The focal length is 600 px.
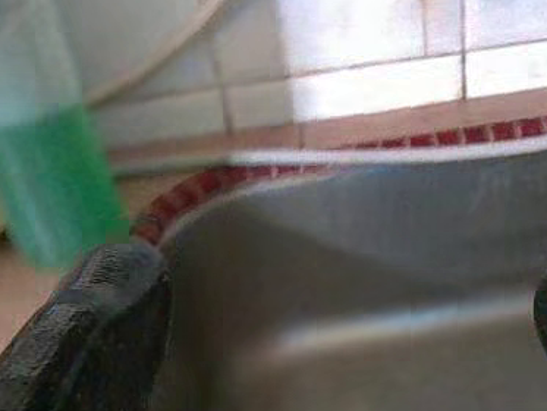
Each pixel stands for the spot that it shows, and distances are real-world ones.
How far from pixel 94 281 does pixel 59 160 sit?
22.4cm

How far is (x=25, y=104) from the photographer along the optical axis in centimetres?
27.8

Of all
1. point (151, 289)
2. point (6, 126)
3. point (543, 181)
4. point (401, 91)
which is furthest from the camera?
point (401, 91)

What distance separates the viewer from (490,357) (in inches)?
16.05

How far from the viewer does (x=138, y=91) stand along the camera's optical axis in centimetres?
46.0

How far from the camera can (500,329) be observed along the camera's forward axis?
1.393 ft

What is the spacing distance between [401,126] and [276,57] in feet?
0.346

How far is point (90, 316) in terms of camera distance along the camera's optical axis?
0.248 ft

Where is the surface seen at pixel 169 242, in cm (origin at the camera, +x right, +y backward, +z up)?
(-6.1, -35.7, -2.2)

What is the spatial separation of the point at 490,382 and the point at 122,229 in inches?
10.26

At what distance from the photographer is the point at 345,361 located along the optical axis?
429 millimetres

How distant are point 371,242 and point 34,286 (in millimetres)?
220

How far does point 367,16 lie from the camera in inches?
17.03

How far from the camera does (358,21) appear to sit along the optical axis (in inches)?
17.08

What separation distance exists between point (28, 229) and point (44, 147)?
46 millimetres

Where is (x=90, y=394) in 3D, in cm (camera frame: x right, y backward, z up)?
(-2.1, -6.9, -2.2)

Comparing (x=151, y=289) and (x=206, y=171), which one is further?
(x=206, y=171)

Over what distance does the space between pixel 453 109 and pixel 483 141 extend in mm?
59

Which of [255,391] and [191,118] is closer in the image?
[255,391]

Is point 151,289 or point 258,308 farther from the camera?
point 258,308

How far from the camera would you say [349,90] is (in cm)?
45.5

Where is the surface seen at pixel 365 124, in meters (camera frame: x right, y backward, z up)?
(0.070, -0.443, 0.060)

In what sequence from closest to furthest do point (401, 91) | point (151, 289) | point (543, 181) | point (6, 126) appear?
point (151, 289) < point (6, 126) < point (543, 181) < point (401, 91)
